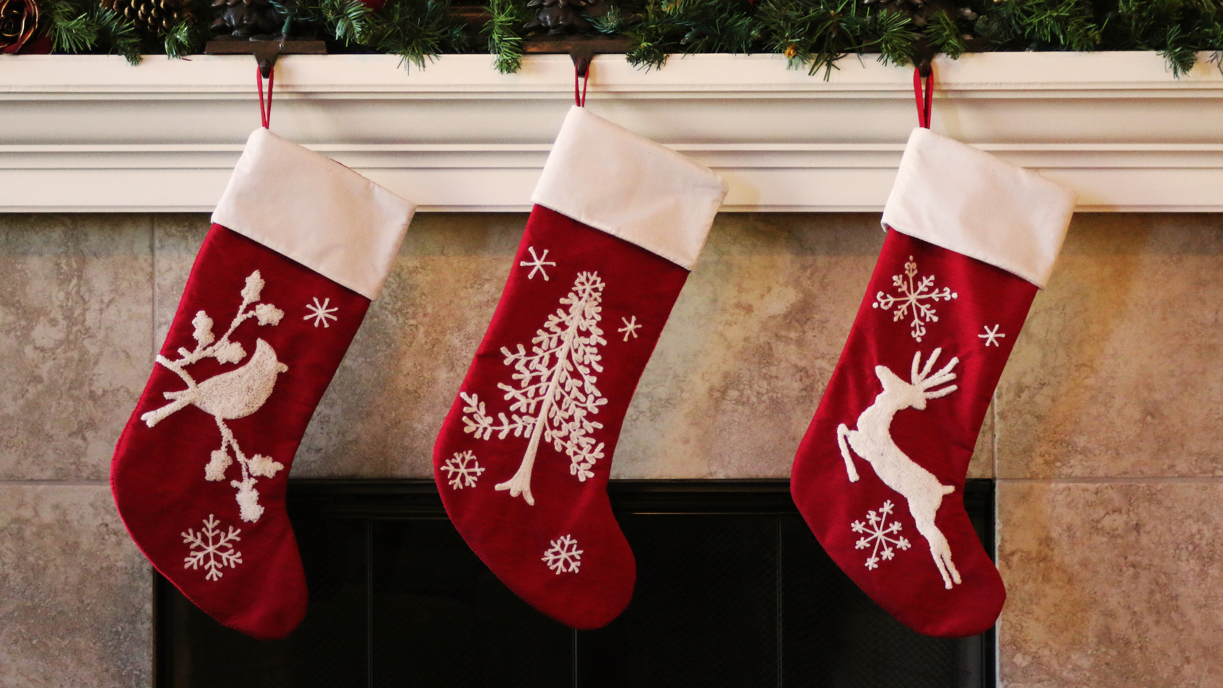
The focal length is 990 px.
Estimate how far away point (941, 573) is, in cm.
91.8
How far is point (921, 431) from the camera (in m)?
0.93
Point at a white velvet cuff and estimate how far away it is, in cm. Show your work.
Pixel: (316, 212)
Edges: (235, 170), (394, 253)
Apparent span = √((394 - 235)² + (253 - 170)²) = 179 px
True span ≈ 16.6 cm
Distance = focal length × true span / apparent span = 990 × 16.6 / 179 = 91.8 cm
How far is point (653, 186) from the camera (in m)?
0.92
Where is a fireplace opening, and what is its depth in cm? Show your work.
Pixel: (481, 633)
Edges: (157, 602), (988, 633)
Apparent span = √((988 - 157)² + (633 - 602)²) = 832 px
True span ≈ 88.0 cm
Distance = focal length × true span / apparent span = 990 × 88.0 / 832 = 104.7 cm
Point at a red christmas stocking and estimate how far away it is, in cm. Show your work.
Pixel: (573, 367)
Edges: (517, 592), (628, 132)
Apparent span = √((628 - 517)² + (592 - 132)²) = 473 px
True span ≈ 43.7 cm
Distance = focal length × true span / apparent span = 990 × 43.7 / 473 = 91.5 cm
